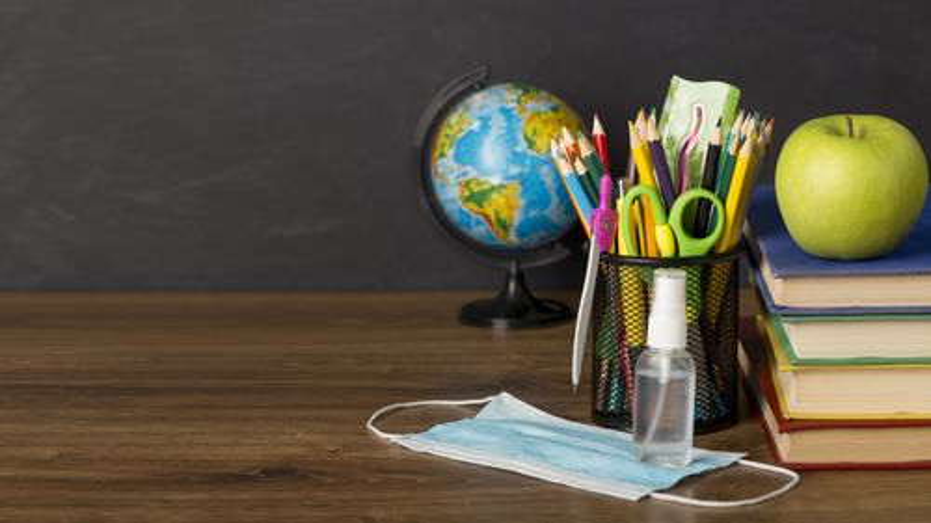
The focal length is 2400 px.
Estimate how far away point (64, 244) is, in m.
1.812
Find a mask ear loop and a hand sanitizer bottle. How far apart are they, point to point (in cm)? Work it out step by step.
Mask ear loop: at (736, 501), depth ~ 128.0 cm
Hand sanitizer bottle: at (665, 378), depth ~ 131.9 cm
Offset across the image ~ 7.2 cm
Depth offset = 131.9 - 128.0 = 3.9 cm
Straight-line distance = sqrt(offset across the image**2 + depth offset**2) = sqrt(7.2**2 + 3.9**2) = 8.2 cm
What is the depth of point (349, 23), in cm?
177.8
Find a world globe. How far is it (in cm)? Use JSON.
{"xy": [498, 185], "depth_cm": 164.3}
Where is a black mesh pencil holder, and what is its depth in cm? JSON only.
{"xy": [632, 334], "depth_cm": 138.5}
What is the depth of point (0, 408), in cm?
146.6
